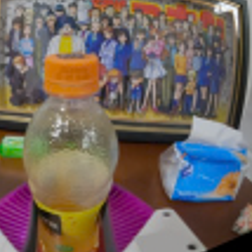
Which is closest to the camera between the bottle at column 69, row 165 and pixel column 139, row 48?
the bottle at column 69, row 165
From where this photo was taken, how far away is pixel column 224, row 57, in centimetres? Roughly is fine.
approx. 42 centimetres
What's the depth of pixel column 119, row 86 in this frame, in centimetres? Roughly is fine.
approx. 40 centimetres
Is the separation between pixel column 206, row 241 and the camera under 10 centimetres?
no
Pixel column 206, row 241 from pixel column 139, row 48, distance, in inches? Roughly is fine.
approx. 14 inches
